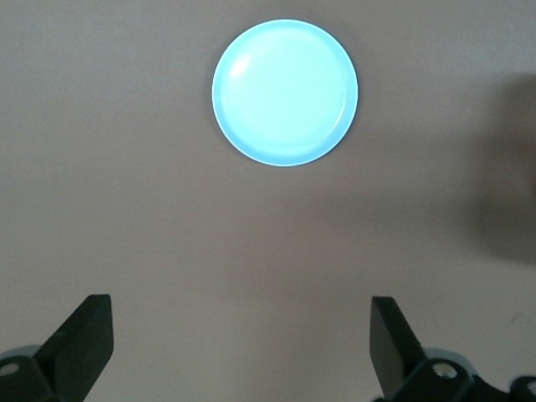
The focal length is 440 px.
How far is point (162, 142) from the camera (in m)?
0.594
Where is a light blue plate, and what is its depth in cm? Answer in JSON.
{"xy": [283, 83], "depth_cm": 57.3}
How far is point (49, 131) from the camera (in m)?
0.596
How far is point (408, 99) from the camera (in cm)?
57.7
